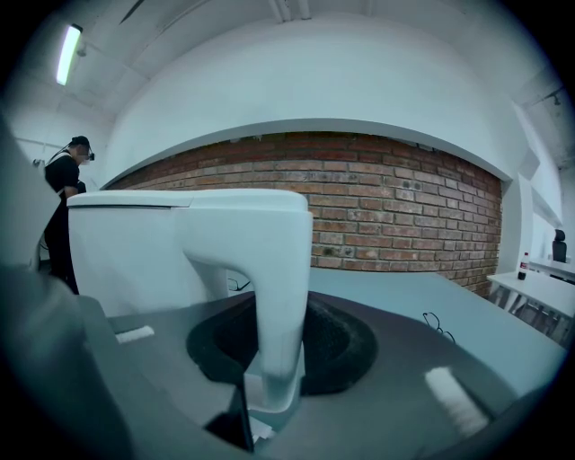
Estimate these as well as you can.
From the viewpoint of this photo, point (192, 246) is 67 mm away.
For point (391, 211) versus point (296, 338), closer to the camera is point (296, 338).
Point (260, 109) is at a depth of 531 mm.
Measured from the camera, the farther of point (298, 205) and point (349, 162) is point (349, 162).
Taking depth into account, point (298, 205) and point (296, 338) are 87 mm apart.
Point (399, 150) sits 515 mm from the camera.
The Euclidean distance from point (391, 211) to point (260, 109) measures 793 mm.
